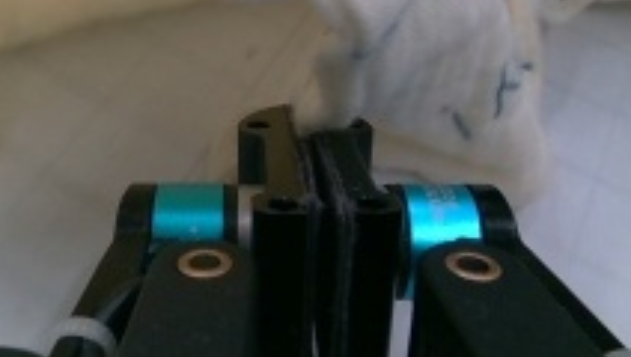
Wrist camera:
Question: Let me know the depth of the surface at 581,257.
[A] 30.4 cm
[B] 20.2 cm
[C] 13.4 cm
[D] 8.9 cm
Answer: [C] 13.4 cm

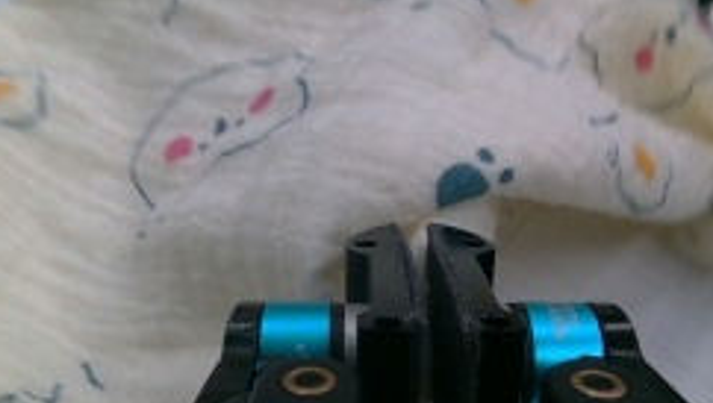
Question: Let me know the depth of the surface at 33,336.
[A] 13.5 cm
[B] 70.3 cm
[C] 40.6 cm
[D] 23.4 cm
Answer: [A] 13.5 cm

